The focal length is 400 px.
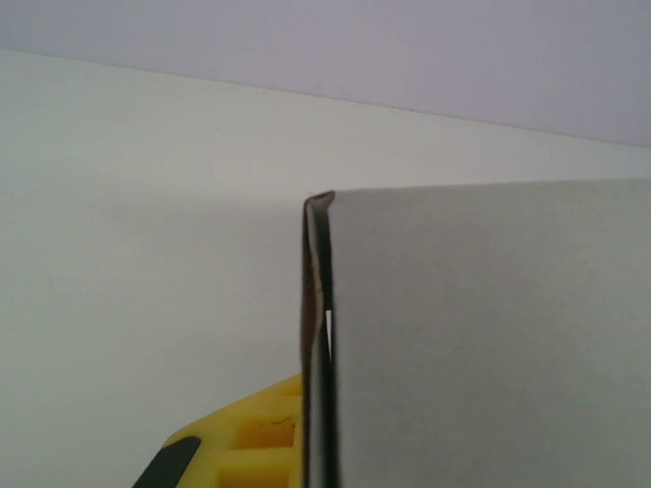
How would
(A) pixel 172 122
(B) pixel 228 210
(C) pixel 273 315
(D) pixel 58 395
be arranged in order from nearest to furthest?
(D) pixel 58 395, (C) pixel 273 315, (B) pixel 228 210, (A) pixel 172 122

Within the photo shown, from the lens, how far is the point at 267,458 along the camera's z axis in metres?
0.059

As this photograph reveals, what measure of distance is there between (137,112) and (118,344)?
0.764ft

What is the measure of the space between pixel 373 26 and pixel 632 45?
0.930 feet

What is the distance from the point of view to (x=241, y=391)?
0.707ft

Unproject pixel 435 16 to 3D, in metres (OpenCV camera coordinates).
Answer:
(0.121, -0.242, 0.421)

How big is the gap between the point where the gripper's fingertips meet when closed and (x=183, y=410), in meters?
0.142

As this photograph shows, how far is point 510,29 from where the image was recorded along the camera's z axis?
429 millimetres

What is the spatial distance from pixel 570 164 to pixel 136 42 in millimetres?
503

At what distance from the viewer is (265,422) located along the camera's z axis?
7.2cm

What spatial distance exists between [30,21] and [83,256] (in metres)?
0.324

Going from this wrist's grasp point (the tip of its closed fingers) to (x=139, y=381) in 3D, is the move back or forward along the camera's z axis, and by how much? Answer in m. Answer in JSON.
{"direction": "forward", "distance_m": 0.117}

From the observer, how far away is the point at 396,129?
42.6 cm

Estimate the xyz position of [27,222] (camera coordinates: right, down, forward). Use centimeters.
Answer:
(-19.5, -1.5, 26.2)

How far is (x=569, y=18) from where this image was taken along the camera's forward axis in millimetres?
421

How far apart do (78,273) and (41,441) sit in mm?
97

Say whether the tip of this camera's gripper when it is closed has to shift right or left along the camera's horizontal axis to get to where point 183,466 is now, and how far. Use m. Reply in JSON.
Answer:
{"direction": "left", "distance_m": 0.022}

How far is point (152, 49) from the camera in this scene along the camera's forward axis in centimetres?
44.0

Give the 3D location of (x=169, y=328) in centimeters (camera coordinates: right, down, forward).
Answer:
(-8.9, 4.9, 23.2)

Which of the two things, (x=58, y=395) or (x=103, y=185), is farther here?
(x=103, y=185)

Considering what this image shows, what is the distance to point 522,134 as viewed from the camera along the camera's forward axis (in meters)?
0.471

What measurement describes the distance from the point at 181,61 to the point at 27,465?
16.11 inches

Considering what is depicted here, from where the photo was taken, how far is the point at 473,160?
416 mm

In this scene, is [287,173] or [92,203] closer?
[92,203]

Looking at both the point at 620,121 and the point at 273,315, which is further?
the point at 620,121

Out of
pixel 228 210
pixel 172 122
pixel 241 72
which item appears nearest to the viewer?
pixel 228 210

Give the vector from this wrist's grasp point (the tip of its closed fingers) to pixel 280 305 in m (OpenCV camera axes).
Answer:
(-0.029, 0.005, 0.163)
